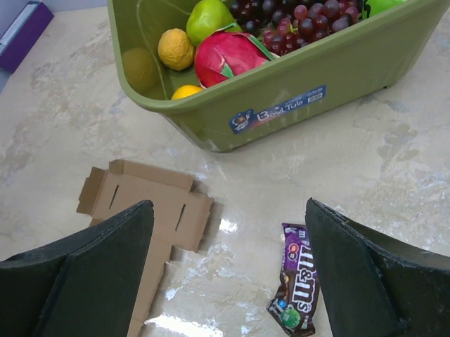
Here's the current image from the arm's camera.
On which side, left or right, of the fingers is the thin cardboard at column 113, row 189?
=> Left, that's it.
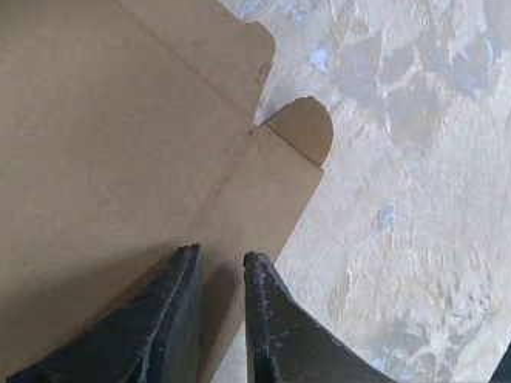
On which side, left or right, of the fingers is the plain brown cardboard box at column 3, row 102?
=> Left, that's it.
